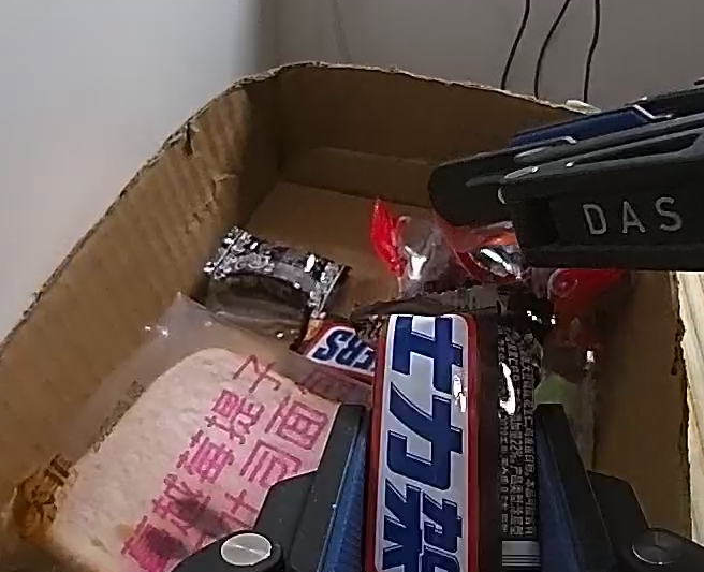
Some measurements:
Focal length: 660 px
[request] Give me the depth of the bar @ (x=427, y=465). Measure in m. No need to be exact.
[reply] 0.10 metres.
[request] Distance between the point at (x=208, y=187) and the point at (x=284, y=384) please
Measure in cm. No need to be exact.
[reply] 11 centimetres.
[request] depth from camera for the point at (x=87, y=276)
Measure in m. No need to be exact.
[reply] 0.19 metres.
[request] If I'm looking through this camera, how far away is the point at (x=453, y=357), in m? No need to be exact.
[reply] 0.11 metres.
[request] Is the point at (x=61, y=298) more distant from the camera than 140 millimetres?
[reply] Yes.
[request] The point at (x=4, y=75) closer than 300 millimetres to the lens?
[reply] Yes.
